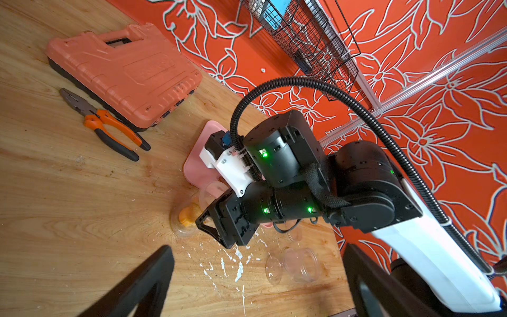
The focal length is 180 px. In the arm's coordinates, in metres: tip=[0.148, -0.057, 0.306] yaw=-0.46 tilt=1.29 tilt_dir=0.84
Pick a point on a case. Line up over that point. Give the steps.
Case: pixel (122, 71)
Going straight down, the gripper lands at: (119, 293)
Offset right in the image ~ -0.153 m
Offset up in the image ~ 0.326 m
Image right, in the arm's axes = (cos(yaw), sin(yaw)) = (cos(-0.46), sin(-0.46)) = (0.896, -0.444)
Image up, in the arm's axes = (-sin(yaw), cos(yaw)) = (0.444, 0.896)
Move = offset right * image right + offset up * image up = -0.153 * (0.896, -0.444) + 0.326 * (0.444, 0.896) = (0.008, 0.360) m
Target = tip + move = (0.148, -0.057) + (0.008, 0.360) = (0.156, 0.303) m
Distance to move = sqrt(0.008**2 + 0.360**2) = 0.360 m
Lined up already (within 0.02 m)? 0.360 >= 0.02, so no
